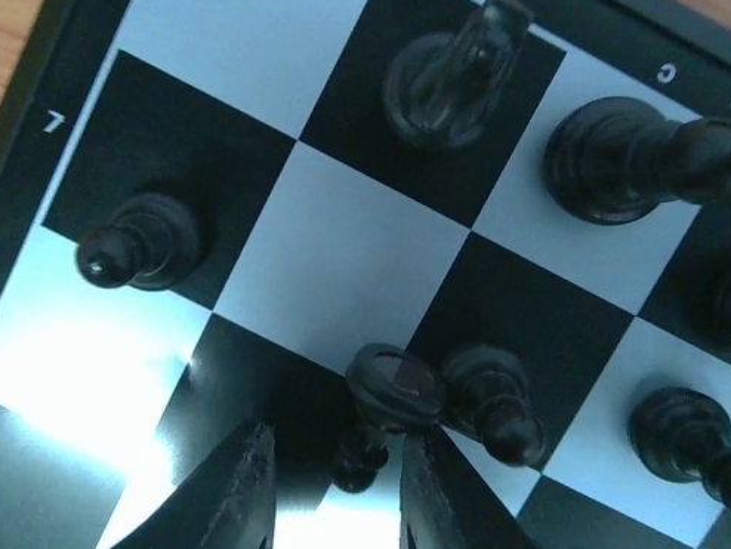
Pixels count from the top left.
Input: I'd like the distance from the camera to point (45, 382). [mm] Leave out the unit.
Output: 97
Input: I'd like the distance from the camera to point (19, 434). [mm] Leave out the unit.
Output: 98
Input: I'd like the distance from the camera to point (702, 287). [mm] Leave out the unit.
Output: 99
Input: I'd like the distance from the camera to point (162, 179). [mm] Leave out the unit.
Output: 91
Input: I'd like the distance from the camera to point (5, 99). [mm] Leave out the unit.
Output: 89
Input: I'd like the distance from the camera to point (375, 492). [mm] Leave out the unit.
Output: 103
